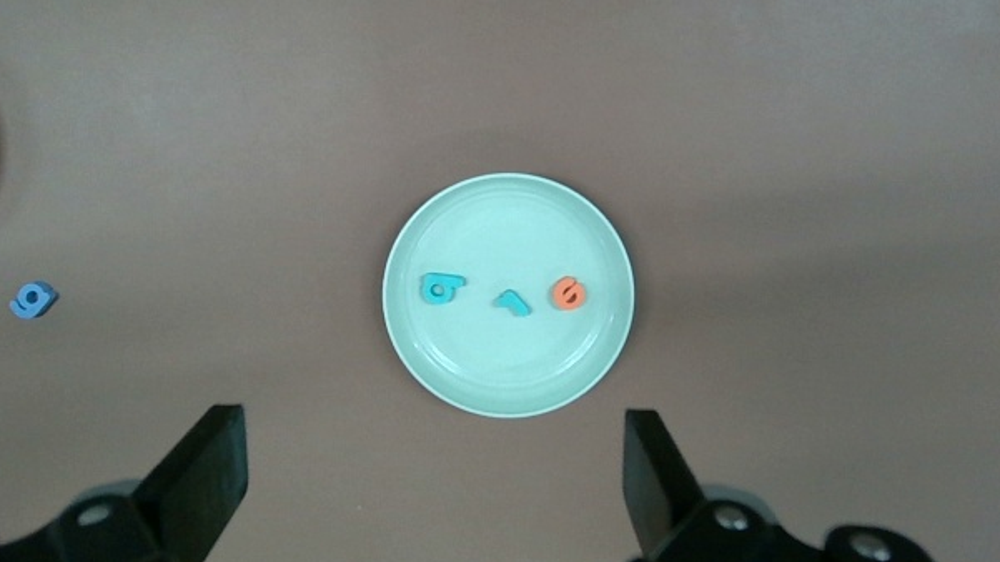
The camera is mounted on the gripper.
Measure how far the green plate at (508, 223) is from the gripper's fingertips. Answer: 365 mm
